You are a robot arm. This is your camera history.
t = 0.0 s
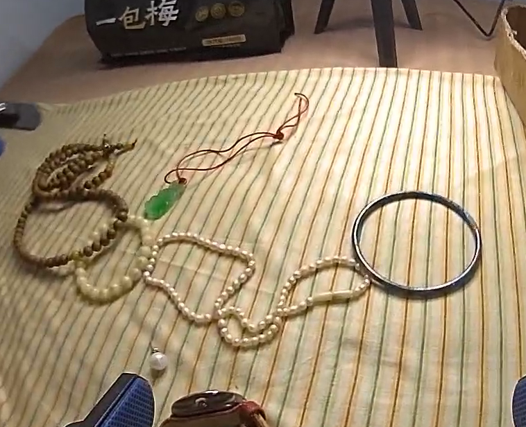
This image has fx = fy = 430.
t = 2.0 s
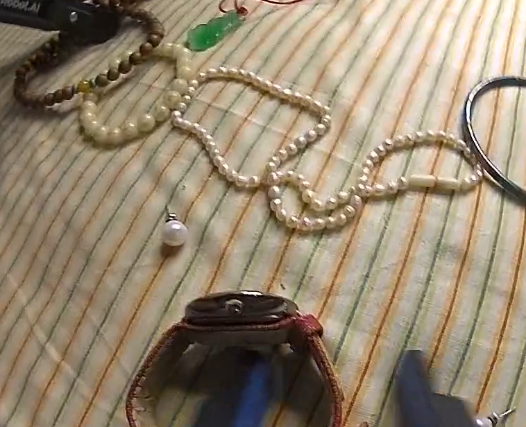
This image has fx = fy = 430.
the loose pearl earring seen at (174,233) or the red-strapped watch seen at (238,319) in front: red-strapped watch
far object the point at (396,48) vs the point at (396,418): point at (396,48)
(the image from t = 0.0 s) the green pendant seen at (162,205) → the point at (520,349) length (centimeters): 22.5
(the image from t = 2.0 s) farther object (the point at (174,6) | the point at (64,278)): point at (174,6)
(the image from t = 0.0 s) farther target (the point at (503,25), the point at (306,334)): point at (503,25)
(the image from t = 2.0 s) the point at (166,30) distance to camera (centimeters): 21.4
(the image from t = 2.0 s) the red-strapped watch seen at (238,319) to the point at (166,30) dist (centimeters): 17.1
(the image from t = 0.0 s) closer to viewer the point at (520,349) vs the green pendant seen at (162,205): point at (520,349)
